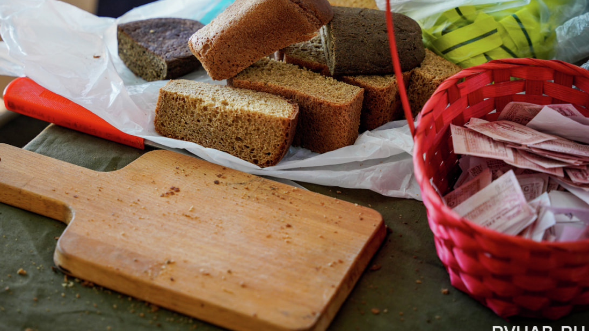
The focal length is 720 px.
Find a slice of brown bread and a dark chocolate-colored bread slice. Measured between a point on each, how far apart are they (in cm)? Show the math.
Slice of brown bread: pixel (261, 23), depth ≈ 63.5 cm
Dark chocolate-colored bread slice: pixel (369, 42), depth ≈ 64.0 cm
Gap across the image ≈ 9.7 cm
Depth gap = 64.0 − 63.5 = 0.5 cm
Distance = √(gap across the image² + depth gap²) = √(9.7² + 0.5²) = 9.7 cm
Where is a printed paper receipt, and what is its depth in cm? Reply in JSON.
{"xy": [499, 206], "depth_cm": 49.4}
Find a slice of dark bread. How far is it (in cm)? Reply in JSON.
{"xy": [227, 119], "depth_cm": 60.6}
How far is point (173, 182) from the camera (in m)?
0.579
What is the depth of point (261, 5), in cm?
63.3
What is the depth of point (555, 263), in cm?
44.8
